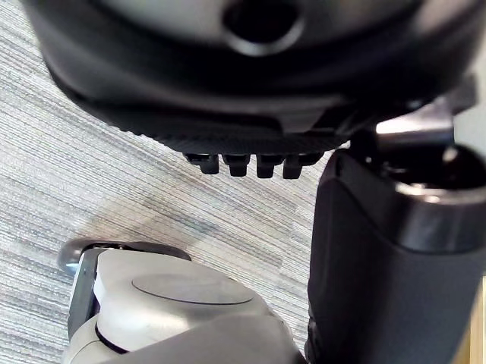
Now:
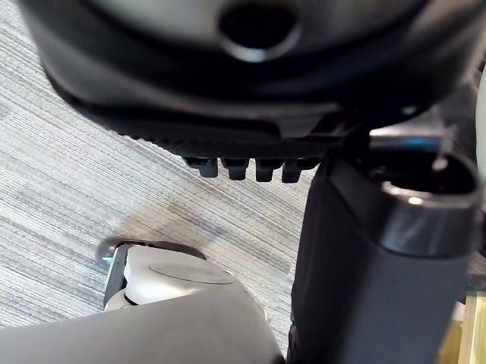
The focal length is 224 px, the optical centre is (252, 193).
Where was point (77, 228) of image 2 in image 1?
[33, 232]
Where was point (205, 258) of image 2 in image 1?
[190, 259]
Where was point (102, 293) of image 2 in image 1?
[68, 309]
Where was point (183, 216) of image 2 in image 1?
[161, 212]
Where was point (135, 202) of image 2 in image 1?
[103, 198]
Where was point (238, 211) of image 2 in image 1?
[223, 203]
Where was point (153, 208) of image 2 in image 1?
[125, 205]
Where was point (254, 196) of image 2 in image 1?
[240, 187]
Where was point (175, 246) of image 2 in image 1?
[154, 247]
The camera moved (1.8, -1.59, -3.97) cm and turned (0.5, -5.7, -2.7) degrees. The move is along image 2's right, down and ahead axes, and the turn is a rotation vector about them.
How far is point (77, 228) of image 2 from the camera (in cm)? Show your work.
Same point in image 1: (33, 232)
Lens distortion: small
Without the rotation = (33, 232) rotated by (-0.5, 5.7, 2.7) degrees = (71, 222)
Shift in x = 71 - 77 = -6 px, too small to triangulate
Estimated depth ≈ 38.8 cm
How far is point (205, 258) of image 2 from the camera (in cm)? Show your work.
Same point in image 1: (190, 259)
Lens distortion: small
Without the rotation = (190, 259) rotated by (-0.5, 5.7, 2.7) degrees = (210, 257)
Shift in x = 210 - 205 = 5 px, too small to triangulate
Estimated depth ≈ 44.4 cm
